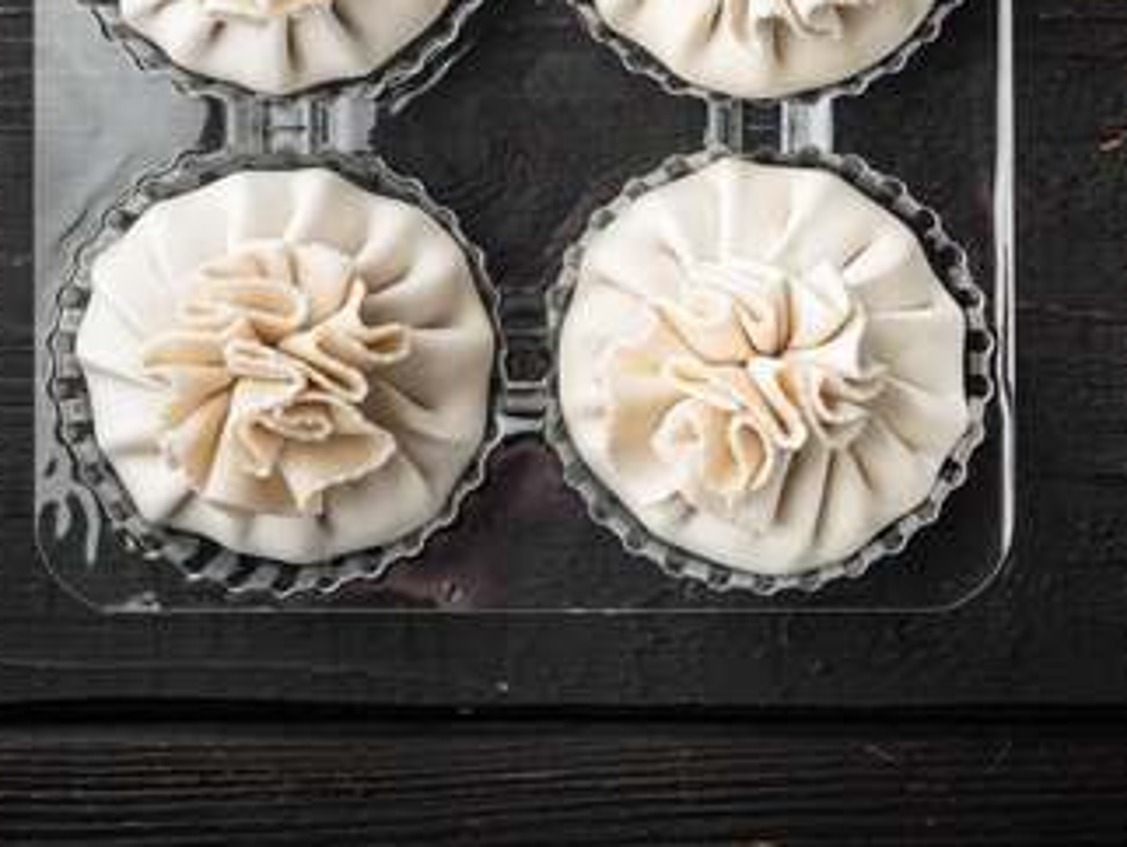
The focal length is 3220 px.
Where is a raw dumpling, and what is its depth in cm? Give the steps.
Location: (288, 365)
Opposite edges: (85, 316), (488, 414)
Size in pixels = √((488 − 85)² + (414 − 316)²) = 415 px
Real size ≈ 6.9 cm
Distance from the camera = focal length × real size ÷ size in pixels = 3220 × 6.9 ÷ 415 = 53.5 cm
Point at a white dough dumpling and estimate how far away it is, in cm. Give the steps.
Location: (764, 365)
Opposite edges: (610, 222), (915, 505)
Size in pixels = √((915 − 610)² + (505 − 222)²) = 416 px
Real size ≈ 7.0 cm
Distance from the camera = focal length × real size ÷ size in pixels = 3220 × 7.0 ÷ 416 = 54.2 cm
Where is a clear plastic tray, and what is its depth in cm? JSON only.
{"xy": [526, 134], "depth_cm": 55.9}
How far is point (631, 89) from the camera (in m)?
0.560
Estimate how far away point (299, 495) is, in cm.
52.6
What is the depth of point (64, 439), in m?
0.548
